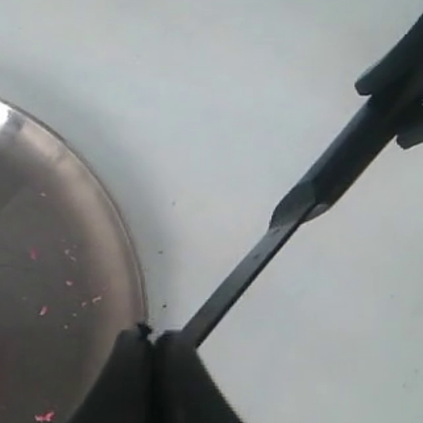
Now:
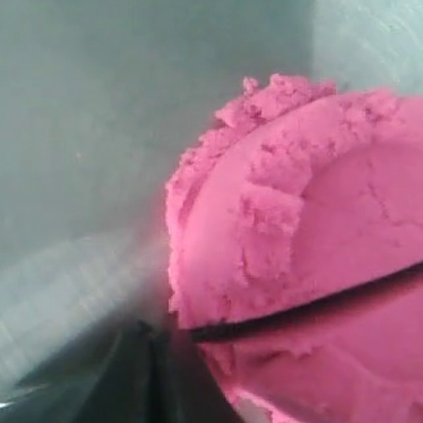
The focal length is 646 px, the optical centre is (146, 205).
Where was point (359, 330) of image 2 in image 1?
out of view
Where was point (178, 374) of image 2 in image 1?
on the gripper
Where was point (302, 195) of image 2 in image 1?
out of view
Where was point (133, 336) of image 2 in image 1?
on the gripper
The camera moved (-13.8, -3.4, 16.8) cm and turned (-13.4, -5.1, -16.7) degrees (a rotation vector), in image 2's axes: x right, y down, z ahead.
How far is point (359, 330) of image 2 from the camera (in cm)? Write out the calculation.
Same point in image 1: out of view, so can't triangulate
Depth by eye ≈ 12.0 cm
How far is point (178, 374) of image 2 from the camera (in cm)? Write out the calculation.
Same point in image 1: it moves with the camera, so can't triangulate
Depth by eye ≈ 9.7 cm
